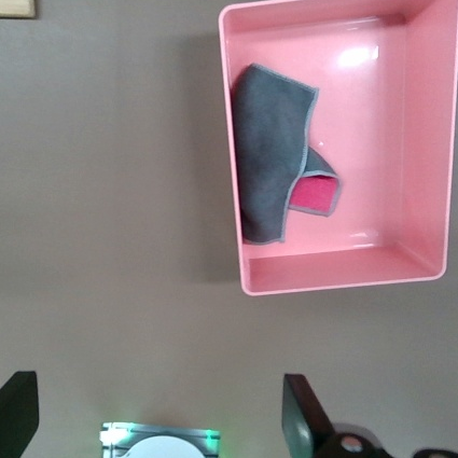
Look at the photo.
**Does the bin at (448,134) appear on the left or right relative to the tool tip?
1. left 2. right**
2.

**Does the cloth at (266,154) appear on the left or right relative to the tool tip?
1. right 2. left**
1.

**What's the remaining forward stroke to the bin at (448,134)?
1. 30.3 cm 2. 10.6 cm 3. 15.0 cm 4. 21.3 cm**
1.

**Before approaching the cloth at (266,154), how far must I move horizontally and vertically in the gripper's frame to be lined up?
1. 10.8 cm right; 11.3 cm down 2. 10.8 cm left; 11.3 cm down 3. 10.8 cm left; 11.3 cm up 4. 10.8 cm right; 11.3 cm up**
4.

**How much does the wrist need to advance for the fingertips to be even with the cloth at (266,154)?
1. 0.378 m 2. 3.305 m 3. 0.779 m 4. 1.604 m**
1.

